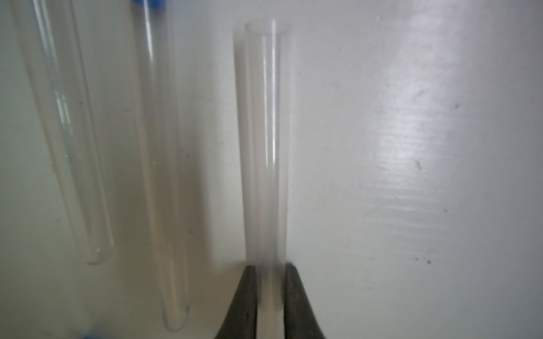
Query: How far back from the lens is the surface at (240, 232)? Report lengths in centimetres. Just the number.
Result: 9.2
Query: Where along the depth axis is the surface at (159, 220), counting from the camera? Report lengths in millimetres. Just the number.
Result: 96
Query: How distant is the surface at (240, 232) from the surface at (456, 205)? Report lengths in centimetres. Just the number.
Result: 9.3
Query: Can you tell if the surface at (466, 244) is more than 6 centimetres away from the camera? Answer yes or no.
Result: yes
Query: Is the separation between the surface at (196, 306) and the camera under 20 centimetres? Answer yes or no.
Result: yes
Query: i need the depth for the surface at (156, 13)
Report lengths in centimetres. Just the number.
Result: 6.9
